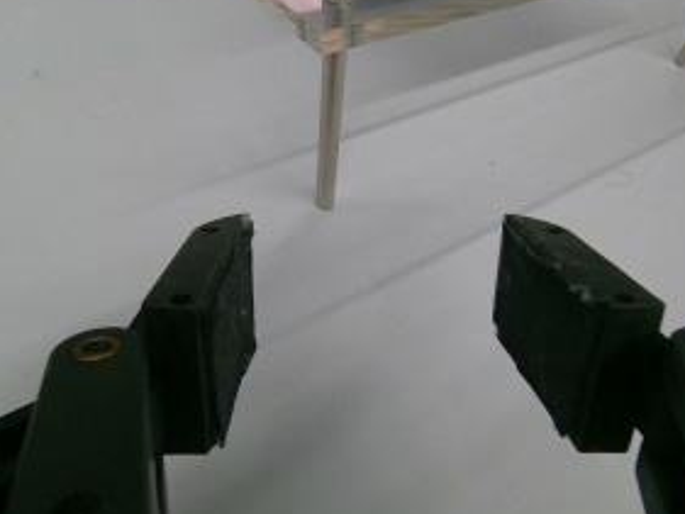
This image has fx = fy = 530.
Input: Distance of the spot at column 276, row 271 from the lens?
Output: 6.1 inches
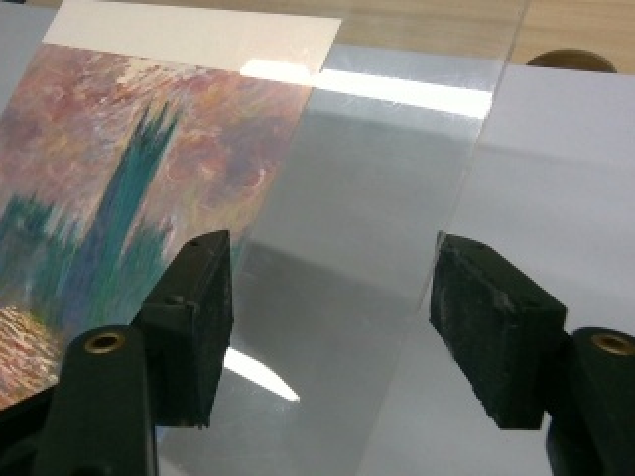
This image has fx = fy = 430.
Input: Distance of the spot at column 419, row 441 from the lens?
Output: 6.6 inches
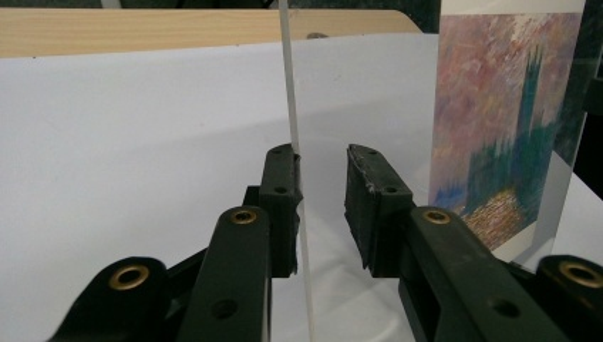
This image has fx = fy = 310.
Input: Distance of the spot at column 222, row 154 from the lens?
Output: 11.3 inches
